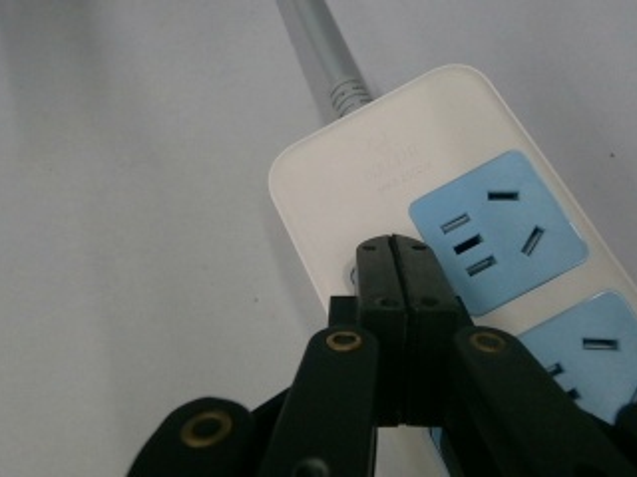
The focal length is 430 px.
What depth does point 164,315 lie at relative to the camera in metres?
0.154

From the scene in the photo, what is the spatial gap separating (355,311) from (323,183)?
0.048 meters

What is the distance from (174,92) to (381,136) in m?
0.099

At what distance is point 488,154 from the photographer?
0.113 metres

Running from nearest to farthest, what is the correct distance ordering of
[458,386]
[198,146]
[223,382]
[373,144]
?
[458,386] < [373,144] < [223,382] < [198,146]

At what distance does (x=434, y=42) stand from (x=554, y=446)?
0.487 ft

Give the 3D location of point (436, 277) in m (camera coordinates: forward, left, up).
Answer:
(0.080, -0.022, -0.007)

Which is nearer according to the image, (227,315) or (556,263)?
(556,263)

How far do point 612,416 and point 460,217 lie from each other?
5.7cm

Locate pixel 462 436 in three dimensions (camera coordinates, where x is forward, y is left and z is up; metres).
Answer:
(0.064, -0.022, -0.030)

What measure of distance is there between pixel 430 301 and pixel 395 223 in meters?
0.043

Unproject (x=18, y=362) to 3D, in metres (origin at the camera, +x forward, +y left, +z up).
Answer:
(0.162, 0.107, -0.045)

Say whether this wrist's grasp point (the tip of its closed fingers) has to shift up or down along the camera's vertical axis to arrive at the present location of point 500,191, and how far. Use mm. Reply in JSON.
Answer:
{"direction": "up", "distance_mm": 19}

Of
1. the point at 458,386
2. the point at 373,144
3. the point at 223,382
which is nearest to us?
the point at 458,386

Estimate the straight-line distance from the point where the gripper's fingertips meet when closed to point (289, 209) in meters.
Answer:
0.030

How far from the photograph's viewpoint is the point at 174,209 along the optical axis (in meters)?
0.164

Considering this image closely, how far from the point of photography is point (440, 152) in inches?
4.57

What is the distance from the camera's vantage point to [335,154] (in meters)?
0.123

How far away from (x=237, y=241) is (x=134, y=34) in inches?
4.25

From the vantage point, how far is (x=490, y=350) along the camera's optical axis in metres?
0.065

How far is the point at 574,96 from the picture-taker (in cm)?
14.1

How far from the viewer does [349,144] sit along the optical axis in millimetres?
123

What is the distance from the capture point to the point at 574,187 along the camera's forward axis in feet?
0.440

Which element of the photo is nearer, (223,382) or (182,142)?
(223,382)

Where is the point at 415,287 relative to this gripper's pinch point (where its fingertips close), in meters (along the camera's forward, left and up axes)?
(-0.035, -0.001, -0.002)

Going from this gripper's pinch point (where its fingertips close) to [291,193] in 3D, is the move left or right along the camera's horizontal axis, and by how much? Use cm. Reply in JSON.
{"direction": "left", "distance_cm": 2.3}
